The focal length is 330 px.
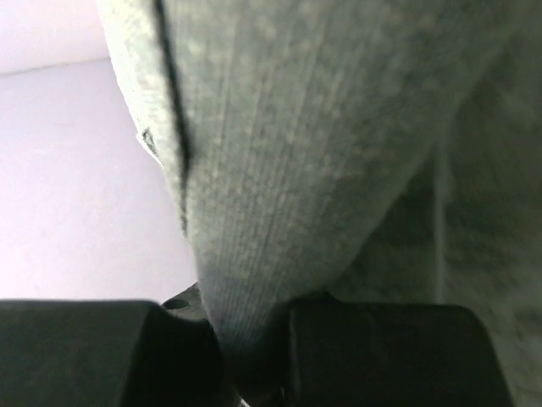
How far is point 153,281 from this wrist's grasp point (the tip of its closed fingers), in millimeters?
637

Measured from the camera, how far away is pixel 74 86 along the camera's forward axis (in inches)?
26.99

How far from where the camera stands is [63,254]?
65.8 cm

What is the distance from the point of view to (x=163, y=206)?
2.385 feet

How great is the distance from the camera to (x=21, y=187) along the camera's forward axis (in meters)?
0.64

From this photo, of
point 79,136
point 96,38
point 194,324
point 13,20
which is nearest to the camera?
point 194,324

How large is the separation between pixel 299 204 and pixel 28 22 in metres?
0.67

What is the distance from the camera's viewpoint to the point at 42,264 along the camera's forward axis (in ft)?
2.12

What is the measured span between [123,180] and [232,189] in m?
0.72

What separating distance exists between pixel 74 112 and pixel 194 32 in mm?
769

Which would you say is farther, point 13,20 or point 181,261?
point 181,261

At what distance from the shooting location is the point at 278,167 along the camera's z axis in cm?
5.7

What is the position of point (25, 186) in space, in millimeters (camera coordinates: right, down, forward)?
(-493, -30, 645)

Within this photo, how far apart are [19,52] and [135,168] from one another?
0.28 metres

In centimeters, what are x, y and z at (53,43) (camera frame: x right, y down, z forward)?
(-40.3, -28.5, 59.2)

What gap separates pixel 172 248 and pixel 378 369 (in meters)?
0.74

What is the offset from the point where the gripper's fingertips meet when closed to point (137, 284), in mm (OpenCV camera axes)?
(-290, 155, 551)

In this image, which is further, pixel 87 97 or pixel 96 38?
pixel 87 97

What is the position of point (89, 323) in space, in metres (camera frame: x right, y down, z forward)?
(-0.019, 0.012, 0.033)

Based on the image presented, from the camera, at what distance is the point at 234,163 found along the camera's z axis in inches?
2.28

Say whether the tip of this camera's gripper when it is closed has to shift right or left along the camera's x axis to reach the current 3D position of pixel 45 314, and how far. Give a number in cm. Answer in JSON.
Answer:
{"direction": "left", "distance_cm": 1.8}

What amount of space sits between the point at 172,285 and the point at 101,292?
140 millimetres

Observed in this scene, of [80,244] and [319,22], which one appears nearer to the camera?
[319,22]

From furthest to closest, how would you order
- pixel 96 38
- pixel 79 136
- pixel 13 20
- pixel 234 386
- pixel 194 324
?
pixel 79 136, pixel 96 38, pixel 13 20, pixel 234 386, pixel 194 324

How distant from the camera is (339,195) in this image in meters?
0.06

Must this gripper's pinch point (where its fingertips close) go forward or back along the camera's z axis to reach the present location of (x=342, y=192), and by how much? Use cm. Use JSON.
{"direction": "back", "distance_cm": 8.9}

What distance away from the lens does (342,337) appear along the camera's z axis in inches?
1.25
